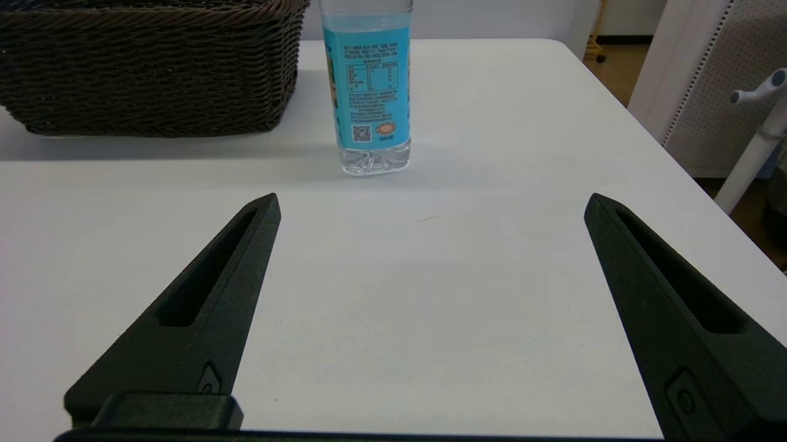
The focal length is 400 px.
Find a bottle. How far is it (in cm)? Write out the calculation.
Location: (369, 92)
Opposite edges: (331, 88), (409, 88)
Apparent span = 409 − 331 = 78 px
Physical span ≈ 5.1 cm
Distance from the camera = focal length × physical span ÷ apparent span = 400 × 5.1 ÷ 78 = 26.2 cm
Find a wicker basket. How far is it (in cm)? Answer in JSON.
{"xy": [148, 68], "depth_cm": 29.7}
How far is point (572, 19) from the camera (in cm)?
56.1
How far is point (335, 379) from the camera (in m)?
0.170
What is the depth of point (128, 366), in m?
0.068
